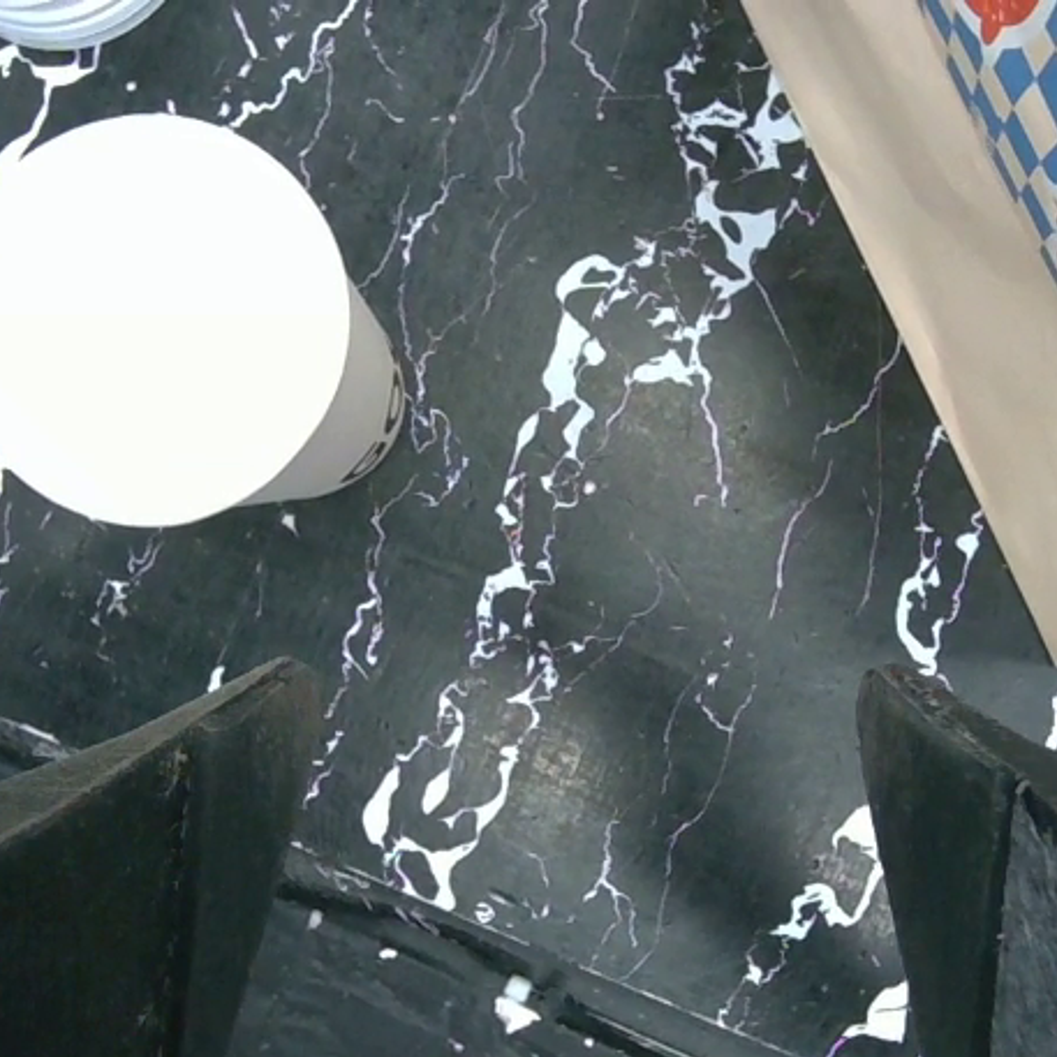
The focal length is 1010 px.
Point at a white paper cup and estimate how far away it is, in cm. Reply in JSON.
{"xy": [172, 357], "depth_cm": 21.1}
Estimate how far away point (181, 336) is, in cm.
21.0
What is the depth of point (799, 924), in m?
0.326
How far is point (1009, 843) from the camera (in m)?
0.093
